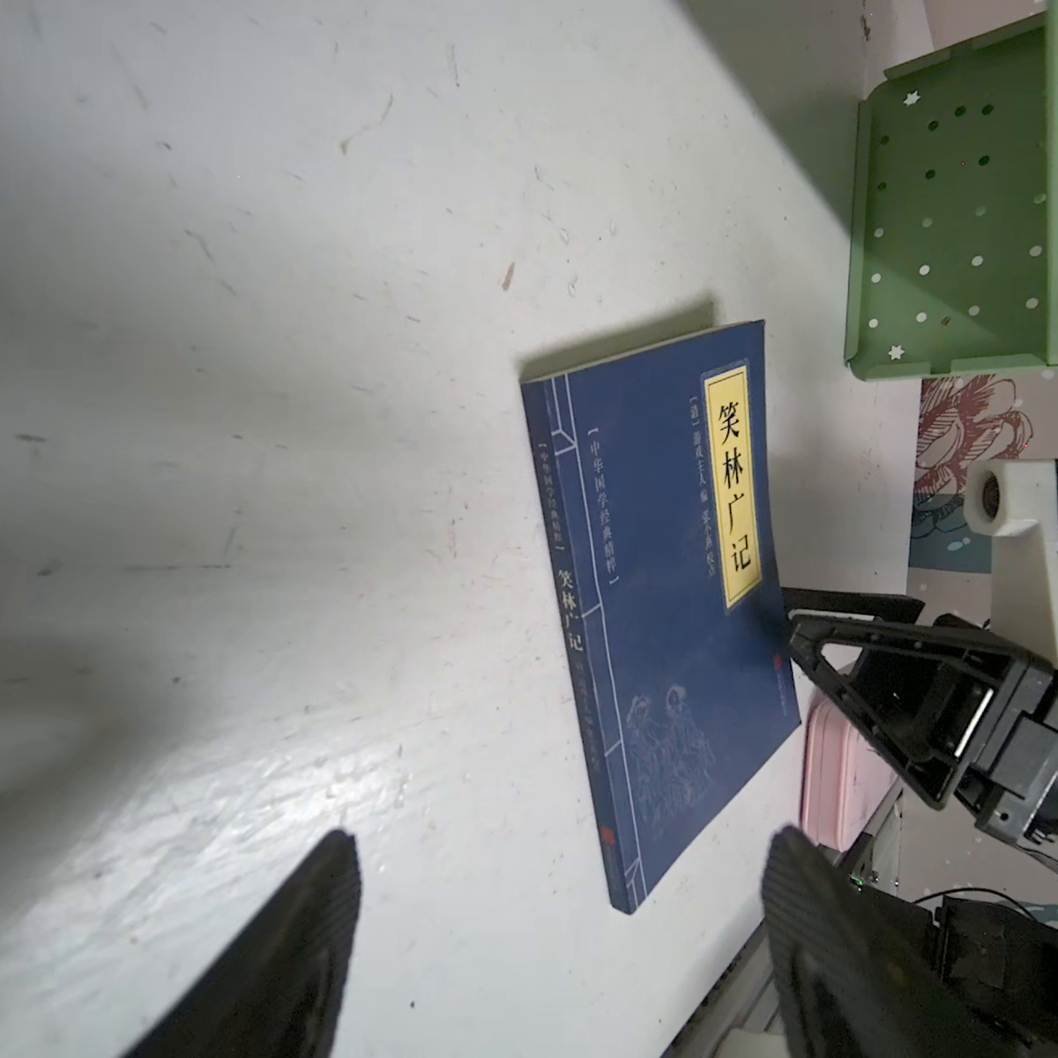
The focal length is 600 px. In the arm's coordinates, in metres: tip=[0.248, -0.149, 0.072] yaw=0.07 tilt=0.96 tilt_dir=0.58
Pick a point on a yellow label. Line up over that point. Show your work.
Yellow label: at (724, 387)
Going straight down, the gripper lands at: (335, 753)
Offset right in the picture ≈ 0.158 m
Offset up in the picture ≈ 0.091 m
Picture right, in the arm's axes = (cos(yaw), sin(yaw)) = (cos(0.07), sin(0.07)) = (0.998, 0.070)
Picture up, in the arm's axes = (-sin(yaw), cos(yaw)) = (-0.070, 0.998)
Move = offset right * picture right + offset up * picture up = 0.158 * (0.998, 0.070) + 0.091 * (-0.070, 0.998) = (0.151, 0.102) m
New position = tip + move = (0.248, -0.149) + (0.151, 0.102) = (0.399, -0.047) m
Length of the move = sqrt(0.151^2 + 0.102^2) = 0.182 m
Lined up before moving (within 0.02 m)? 0.182 >= 0.02, so no
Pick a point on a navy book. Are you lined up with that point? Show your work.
Navy book: at (647, 431)
Going straight down, the gripper lands at: (335, 753)
Offset right in the picture ≈ 0.108 m
Offset up in the picture ≈ 0.072 m
Picture right, in the arm's axes = (cos(yaw), sin(yaw)) = (cos(0.07), sin(0.07)) = (0.998, 0.070)
Picture up, in the arm's axes = (-sin(yaw), cos(yaw)) = (-0.070, 0.998)
Move = offset right * picture right + offset up * picture up = 0.108 * (0.998, 0.070) + 0.072 * (-0.070, 0.998) = (0.103, 0.079) m
New position = tip + move = (0.248, -0.149) + (0.103, 0.079) = (0.351, -0.070) m
Length of the move = sqrt(0.103^2 + 0.079^2) = 0.130 m
Lined up (within 0.02 m)? 0.130 >= 0.02, so no
